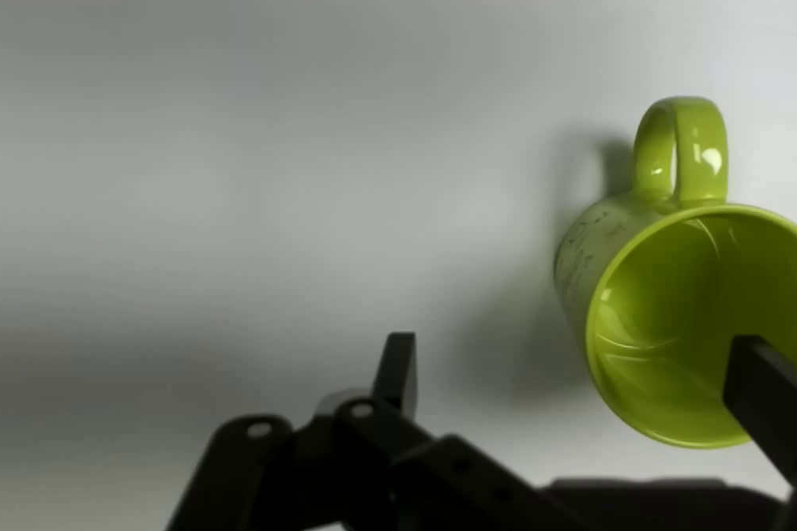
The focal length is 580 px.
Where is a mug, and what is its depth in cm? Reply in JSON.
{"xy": [689, 269], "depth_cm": 27.8}
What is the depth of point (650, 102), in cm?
26.7
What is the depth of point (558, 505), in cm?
8.0
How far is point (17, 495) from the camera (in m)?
0.33
